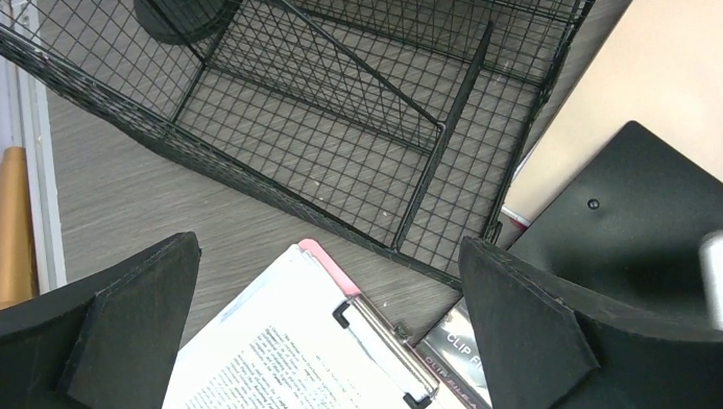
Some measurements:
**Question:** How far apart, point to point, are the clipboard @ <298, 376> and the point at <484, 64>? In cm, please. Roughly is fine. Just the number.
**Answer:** 30

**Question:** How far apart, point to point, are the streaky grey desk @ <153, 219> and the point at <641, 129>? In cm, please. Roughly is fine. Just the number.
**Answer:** 41

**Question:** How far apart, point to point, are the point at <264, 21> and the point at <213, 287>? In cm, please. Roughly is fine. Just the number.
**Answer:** 26

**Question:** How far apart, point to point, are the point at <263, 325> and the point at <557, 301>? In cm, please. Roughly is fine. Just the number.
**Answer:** 31

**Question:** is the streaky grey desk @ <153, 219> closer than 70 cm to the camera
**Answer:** Yes.

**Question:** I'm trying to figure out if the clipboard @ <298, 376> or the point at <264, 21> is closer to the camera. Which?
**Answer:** clipboard @ <298, 376>

